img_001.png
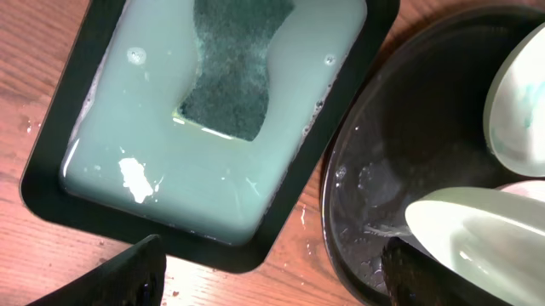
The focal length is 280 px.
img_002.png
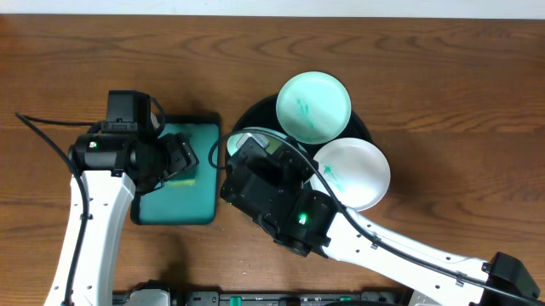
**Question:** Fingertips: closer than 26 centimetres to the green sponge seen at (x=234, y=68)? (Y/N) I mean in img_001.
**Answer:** Y

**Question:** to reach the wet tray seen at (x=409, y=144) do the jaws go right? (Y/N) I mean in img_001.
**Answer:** Y

